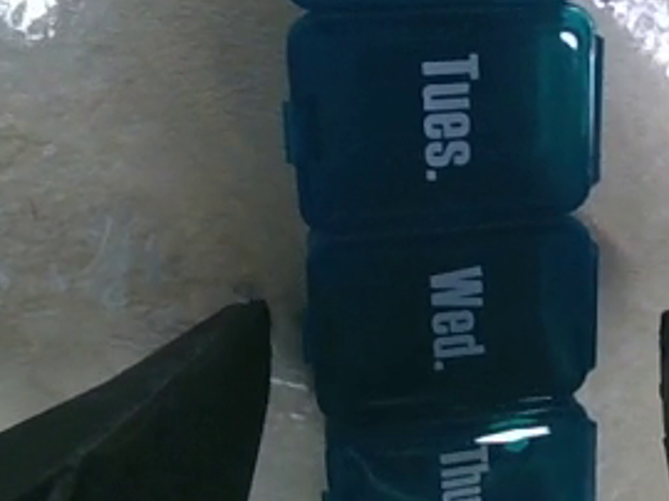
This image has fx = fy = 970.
line length the surface at 63,306 to the teal containers at 442,130: 68 mm
lens-to-teal containers at 442,130 distance: 121 mm
the surface at 397,23 camera depth: 115 mm
the surface at 229,385–the surface at 268,479 distance: 40 mm
